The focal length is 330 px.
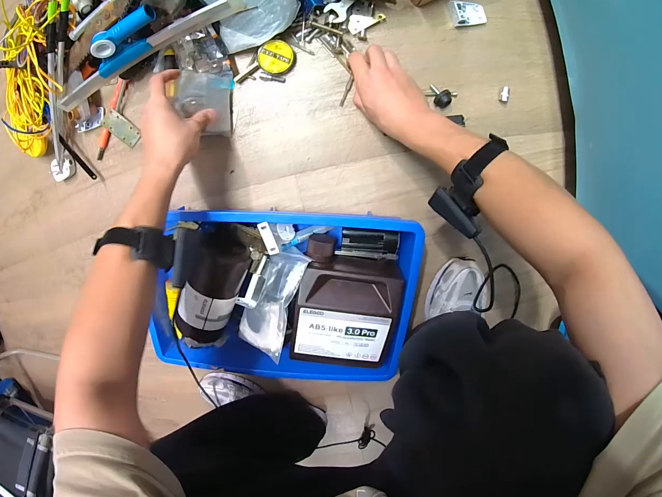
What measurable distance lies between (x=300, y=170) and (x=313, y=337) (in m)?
0.25

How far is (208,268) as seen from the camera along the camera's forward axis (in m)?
0.46

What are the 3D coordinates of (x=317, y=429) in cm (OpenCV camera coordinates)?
(-2.0, 37.9, 61.6)

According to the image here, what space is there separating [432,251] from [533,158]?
254 millimetres

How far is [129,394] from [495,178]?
0.42 m

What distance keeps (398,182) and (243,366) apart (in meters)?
0.41

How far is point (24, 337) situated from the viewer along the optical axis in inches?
25.32

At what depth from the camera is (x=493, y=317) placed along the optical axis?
23.64 inches

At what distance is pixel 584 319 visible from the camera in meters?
0.20

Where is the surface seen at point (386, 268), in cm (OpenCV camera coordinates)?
(8.6, 2.9, 49.9)

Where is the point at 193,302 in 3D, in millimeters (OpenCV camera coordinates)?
(-209, 82, 467)

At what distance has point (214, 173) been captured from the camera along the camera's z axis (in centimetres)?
48.4

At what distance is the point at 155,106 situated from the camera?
0.33 meters

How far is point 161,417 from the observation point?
717 millimetres

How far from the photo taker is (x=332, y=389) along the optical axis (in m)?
0.67

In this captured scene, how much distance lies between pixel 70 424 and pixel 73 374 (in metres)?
0.05

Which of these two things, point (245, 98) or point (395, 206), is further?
point (395, 206)

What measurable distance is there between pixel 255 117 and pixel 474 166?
317mm

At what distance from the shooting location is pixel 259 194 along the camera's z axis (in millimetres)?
502
